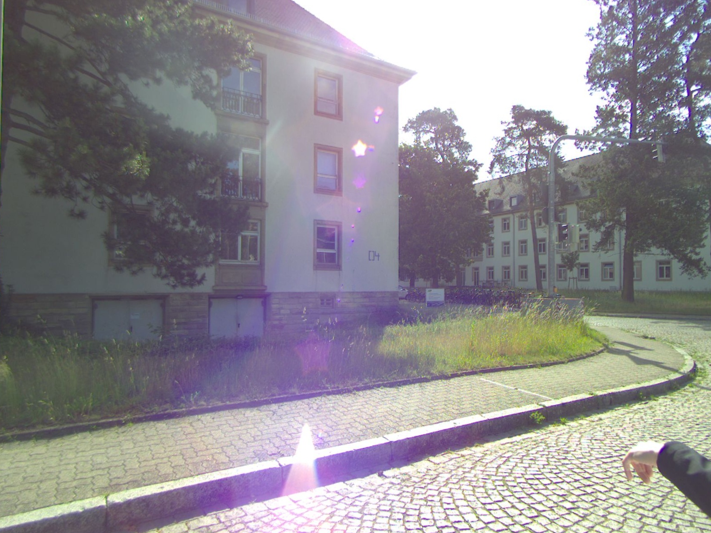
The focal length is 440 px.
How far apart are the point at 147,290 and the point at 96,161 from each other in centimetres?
1010

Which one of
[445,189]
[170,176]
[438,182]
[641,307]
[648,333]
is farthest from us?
[438,182]

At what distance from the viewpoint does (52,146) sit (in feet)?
22.2

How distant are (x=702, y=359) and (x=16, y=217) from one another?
19.8m

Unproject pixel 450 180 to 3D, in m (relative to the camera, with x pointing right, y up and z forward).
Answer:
(7.99, 6.95, 37.54)

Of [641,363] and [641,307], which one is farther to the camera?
[641,307]

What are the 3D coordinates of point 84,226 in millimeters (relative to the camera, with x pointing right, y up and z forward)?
(-9723, 1395, 15584)

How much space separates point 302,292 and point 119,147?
43.0 feet

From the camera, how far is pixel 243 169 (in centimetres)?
2186

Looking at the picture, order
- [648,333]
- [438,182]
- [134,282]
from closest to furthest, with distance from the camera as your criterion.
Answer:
[648,333]
[134,282]
[438,182]

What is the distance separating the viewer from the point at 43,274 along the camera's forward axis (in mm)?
14922

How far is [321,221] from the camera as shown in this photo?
2088 cm

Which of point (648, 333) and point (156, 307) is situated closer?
point (648, 333)

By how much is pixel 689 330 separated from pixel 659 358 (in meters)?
7.54

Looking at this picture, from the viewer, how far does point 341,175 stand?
2136 cm

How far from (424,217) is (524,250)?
3341cm

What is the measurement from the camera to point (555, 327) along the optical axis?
9.58 metres

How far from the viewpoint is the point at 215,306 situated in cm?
1839

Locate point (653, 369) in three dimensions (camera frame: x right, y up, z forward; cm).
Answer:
(510, -169, 768)

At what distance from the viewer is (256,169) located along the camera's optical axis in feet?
63.0

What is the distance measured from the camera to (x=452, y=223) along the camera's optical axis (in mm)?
34558

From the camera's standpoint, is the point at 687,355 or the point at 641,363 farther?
the point at 687,355

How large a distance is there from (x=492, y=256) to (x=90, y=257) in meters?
60.6
